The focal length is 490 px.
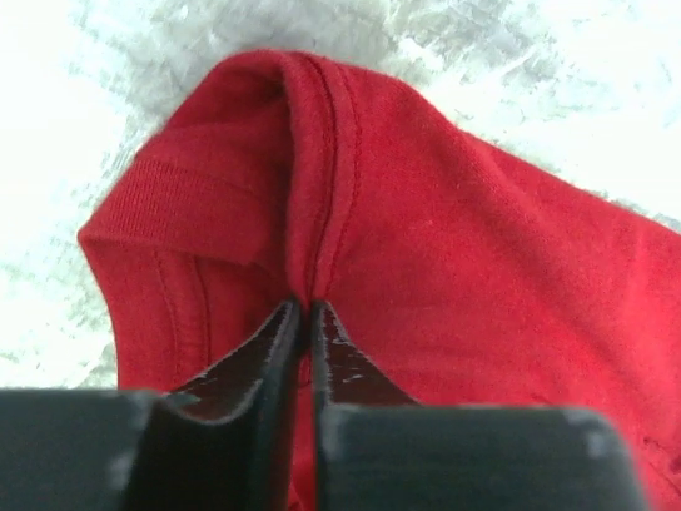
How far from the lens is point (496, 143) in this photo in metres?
0.144

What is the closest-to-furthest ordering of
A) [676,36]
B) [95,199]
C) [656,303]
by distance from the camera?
[95,199], [676,36], [656,303]

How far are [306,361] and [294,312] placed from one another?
0.024 meters

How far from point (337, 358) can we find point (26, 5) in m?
0.097

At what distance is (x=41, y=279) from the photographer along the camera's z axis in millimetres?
126

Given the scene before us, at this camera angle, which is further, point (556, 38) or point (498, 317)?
point (498, 317)

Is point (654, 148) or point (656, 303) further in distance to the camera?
point (656, 303)

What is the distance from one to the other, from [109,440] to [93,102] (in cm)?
10.0

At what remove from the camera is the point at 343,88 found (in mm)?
116

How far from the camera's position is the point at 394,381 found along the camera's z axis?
0.167 m

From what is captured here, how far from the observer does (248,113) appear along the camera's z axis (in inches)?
4.64

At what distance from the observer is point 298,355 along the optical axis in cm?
13.7

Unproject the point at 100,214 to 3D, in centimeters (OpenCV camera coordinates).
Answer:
(-5.7, -1.0, 11.4)

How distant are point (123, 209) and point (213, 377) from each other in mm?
51

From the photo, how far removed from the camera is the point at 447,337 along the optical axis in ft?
0.540

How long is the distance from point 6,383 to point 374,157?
0.123 metres

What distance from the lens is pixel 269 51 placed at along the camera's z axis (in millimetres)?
110

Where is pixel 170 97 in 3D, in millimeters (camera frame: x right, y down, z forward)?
(-40, -37, 114)

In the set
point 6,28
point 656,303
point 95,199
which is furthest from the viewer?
point 656,303

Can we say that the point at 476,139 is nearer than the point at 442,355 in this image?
Yes

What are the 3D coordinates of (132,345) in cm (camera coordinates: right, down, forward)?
(-6.0, 2.6, 14.0)

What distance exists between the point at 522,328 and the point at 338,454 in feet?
0.503

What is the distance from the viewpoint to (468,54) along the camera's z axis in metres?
0.129
